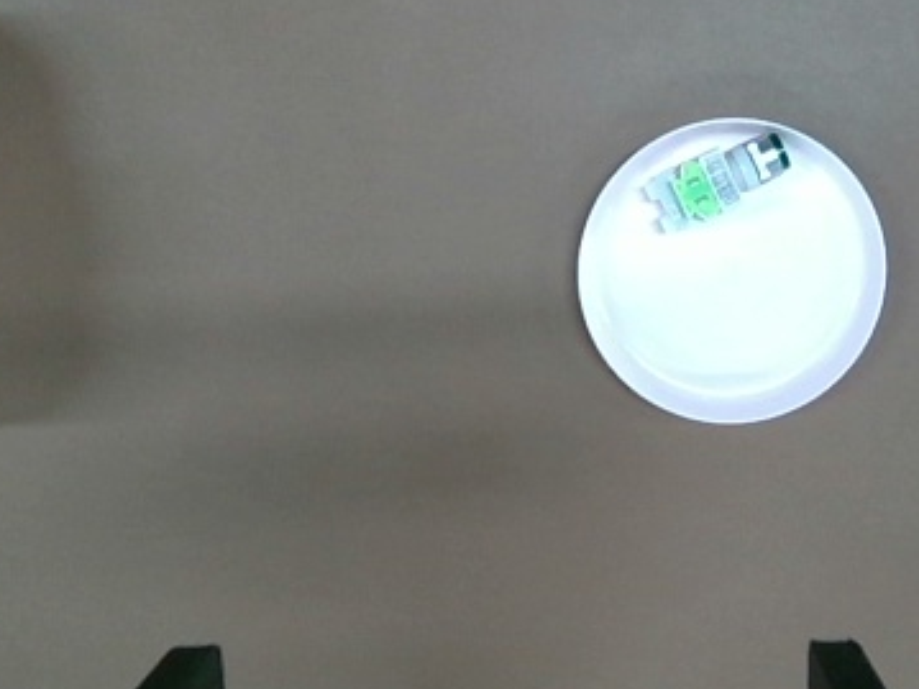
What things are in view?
There is a round white plate, a small grey object with a green patch, a plain brownish-grey surface, and two dark gripper tips at the bottom edge.
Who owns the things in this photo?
I can't tell from the photo who owns them.
Depth reading at the object at x=743, y=344? Roughly is fine.
Somewhere near 0.61 m.
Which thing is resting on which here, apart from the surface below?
A small grey object with a bright green patch is on a round white plate.
